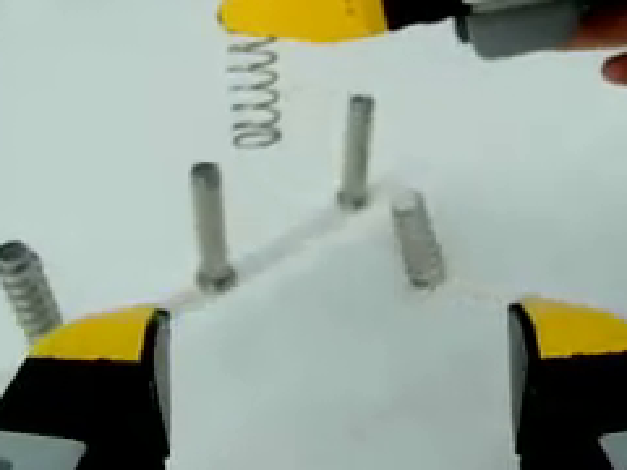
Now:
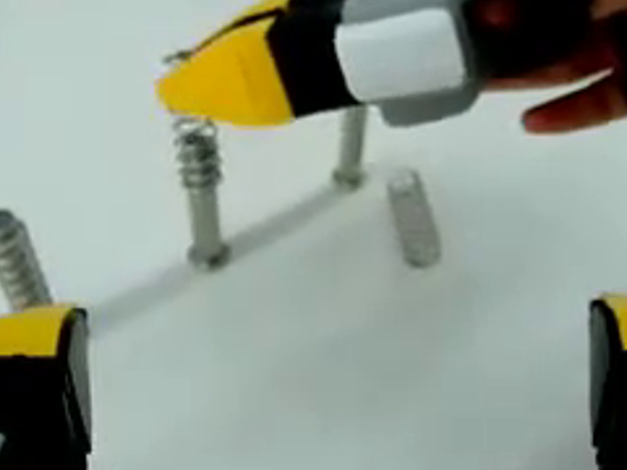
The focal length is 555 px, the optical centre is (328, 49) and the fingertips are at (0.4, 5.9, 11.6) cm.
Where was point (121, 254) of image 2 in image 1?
[131, 280]
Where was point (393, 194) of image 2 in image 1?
[397, 215]
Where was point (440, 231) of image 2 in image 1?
[444, 251]
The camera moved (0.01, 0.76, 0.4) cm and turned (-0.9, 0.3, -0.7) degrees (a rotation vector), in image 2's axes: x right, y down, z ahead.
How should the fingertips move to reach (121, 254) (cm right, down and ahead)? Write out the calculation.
In image 1: (131, 280)
Lens distortion: too large to triangulate
Estimated depth: about 20.8 cm
Right of the camera: about -8.6 cm
Down from the camera: about 8.5 cm
Offset = (right, down, depth) - fingertips = (-8.6, 8.5, 20.8) - (0.4, 5.9, 11.6) = (-9.0, 2.6, 9.2) cm
Would closing now pinch that exact spot? no
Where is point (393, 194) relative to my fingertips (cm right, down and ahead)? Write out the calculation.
In image 1: (397, 215)
Lens distortion: too large to triangulate
Estimated depth: about 24.9 cm
Right of the camera: about 3.0 cm
Down from the camera: about 6.7 cm
Offset = (right, down, depth) - fingertips = (3.0, 6.7, 24.9) - (0.4, 5.9, 11.6) = (2.6, 0.8, 13.3) cm
Would closing now pinch that exact spot? no
